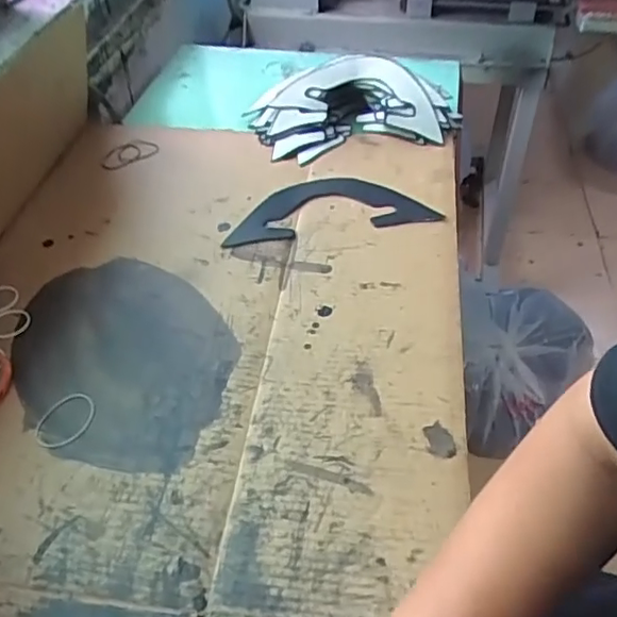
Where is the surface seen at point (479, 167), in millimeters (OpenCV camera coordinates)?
(573, -473, 2046)

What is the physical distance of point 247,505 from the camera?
0.508m

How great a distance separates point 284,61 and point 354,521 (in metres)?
0.900

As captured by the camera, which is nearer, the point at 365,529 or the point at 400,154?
the point at 365,529

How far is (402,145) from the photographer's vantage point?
871 millimetres

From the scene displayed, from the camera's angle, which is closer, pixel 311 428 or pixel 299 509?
pixel 299 509

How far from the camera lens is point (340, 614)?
44.5cm

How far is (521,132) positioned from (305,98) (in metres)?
0.574

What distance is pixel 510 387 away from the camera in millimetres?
1368

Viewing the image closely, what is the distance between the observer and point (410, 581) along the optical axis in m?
0.457

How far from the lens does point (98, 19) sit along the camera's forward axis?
1071 mm

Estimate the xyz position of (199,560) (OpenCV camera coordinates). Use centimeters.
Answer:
(-8.6, 19.8, 48.0)

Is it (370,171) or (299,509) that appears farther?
(370,171)

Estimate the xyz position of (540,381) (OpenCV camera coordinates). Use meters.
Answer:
(0.537, 0.168, 1.409)

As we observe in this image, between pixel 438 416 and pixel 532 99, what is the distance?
88.6cm

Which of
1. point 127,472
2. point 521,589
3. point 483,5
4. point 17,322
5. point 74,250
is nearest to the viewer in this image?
point 521,589

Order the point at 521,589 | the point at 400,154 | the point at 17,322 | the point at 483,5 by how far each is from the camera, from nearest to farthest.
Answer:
1. the point at 521,589
2. the point at 17,322
3. the point at 400,154
4. the point at 483,5

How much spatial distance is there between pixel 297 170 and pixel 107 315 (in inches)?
13.77

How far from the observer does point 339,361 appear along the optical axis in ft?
1.998

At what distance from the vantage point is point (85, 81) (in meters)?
0.947

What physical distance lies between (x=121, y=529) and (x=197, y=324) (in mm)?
230

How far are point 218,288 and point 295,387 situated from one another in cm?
16.7

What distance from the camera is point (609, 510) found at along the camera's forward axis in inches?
14.29
